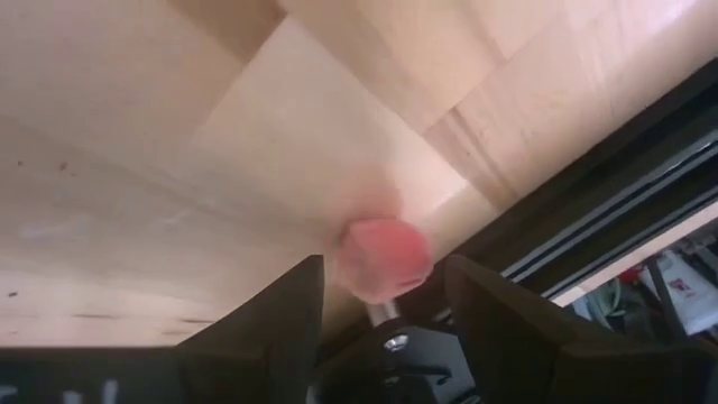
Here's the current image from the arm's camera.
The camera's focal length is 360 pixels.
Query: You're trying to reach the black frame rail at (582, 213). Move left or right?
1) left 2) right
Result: 2
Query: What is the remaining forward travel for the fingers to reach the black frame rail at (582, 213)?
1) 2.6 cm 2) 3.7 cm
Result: 2
